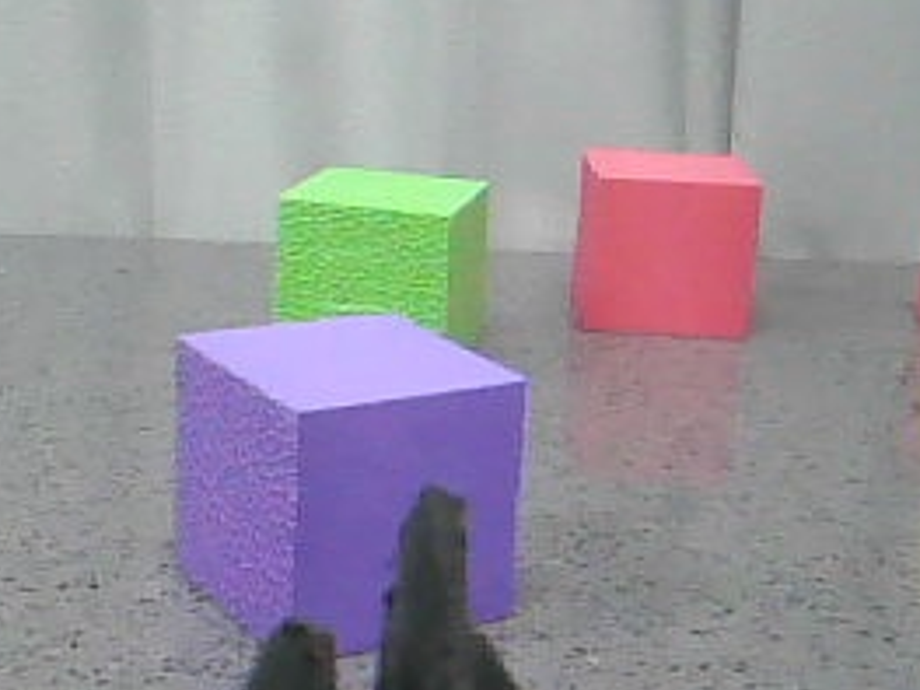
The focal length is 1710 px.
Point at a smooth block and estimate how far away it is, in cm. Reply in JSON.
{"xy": [666, 222], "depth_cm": 63.4}
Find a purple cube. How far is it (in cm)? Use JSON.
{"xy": [327, 422], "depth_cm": 35.9}
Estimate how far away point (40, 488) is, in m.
0.467
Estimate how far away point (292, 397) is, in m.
0.364
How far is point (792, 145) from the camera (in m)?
0.768
